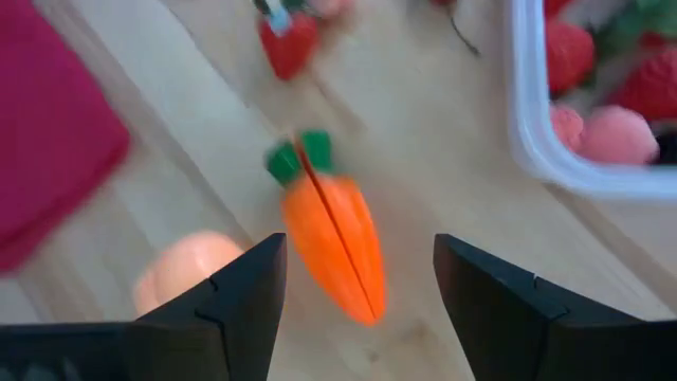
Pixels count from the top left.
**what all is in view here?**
A toy carrot, a toy strawberry, a rounded peach-colored object, a dark pink cloth-like item, a pale bin of red and pink toys, and two black gripper fingers.

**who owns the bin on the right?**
I can't tell who owns it from a photo.

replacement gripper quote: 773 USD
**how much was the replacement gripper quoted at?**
The replacement gripper was quoted at 773 USD.

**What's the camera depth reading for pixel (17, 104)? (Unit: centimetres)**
Approximately 21.9 centimetres.

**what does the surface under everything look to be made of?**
It looks like light-colored wood, or a wood-look finish.

